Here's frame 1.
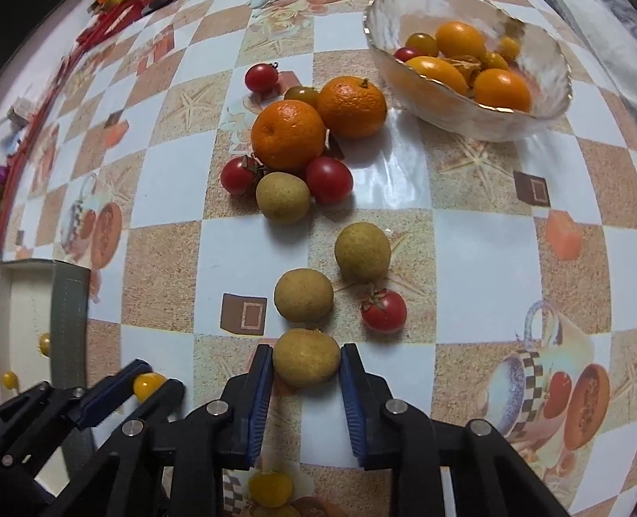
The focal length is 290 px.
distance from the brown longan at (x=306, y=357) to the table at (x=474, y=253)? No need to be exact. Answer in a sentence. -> The table at (x=474, y=253) lies at a distance from the brown longan at (x=306, y=357) of about 9 centimeters.
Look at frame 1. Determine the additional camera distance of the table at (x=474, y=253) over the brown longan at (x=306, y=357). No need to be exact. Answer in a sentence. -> The table at (x=474, y=253) sits deeper in the scene than the brown longan at (x=306, y=357), by 2 centimeters.
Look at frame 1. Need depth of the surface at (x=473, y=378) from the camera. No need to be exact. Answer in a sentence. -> The surface at (x=473, y=378) sits 11 centimeters from the camera.
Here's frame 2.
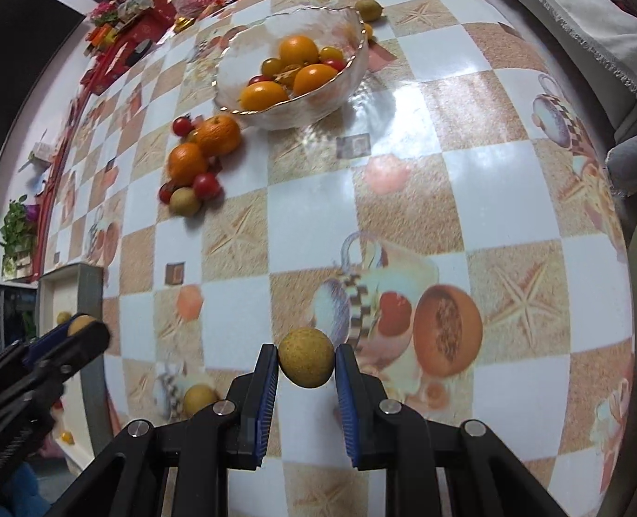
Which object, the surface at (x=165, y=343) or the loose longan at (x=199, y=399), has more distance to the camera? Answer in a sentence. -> Of the two, the surface at (x=165, y=343) and the loose longan at (x=199, y=399), the farther is the surface at (x=165, y=343).
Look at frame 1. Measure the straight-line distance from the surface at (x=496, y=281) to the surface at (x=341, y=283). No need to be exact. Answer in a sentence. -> The actual distance between the surface at (x=496, y=281) and the surface at (x=341, y=283) is close to 8 centimeters.
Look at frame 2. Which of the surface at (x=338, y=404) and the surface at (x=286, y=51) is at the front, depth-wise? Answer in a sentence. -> Between the surface at (x=338, y=404) and the surface at (x=286, y=51), the one that comes first in depth is the surface at (x=338, y=404).
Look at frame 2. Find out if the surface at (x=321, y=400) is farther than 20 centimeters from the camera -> Nope
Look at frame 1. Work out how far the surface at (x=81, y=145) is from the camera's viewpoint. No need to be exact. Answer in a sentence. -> The depth of the surface at (x=81, y=145) is 21 centimeters.
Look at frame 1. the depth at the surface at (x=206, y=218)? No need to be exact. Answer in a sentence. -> The distance between the camera and the surface at (x=206, y=218) comes out to 15 centimeters.
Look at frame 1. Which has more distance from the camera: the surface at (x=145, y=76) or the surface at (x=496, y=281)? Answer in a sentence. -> Measured from the camera, the farther of the surface at (x=496, y=281) and the surface at (x=145, y=76) is the surface at (x=145, y=76).
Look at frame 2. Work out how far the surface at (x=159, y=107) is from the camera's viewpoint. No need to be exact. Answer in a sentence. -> Measured from the camera, the surface at (x=159, y=107) is 29 centimeters away.
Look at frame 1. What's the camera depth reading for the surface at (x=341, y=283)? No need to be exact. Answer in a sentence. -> Looking through the camera, the surface at (x=341, y=283) is about 13 centimeters away.
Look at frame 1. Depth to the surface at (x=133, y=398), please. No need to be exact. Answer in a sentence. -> The distance between the lens and the surface at (x=133, y=398) is 14 centimeters.
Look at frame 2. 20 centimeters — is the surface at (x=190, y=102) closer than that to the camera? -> Nope
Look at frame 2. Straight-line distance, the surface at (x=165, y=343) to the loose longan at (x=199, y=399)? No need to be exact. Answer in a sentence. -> The estimated distance from the loose longan at (x=199, y=399) to the surface at (x=165, y=343) is 7 centimeters.
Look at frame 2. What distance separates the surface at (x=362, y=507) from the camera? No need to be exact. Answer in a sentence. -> The z-distance from the camera to the surface at (x=362, y=507) is 13 centimeters.
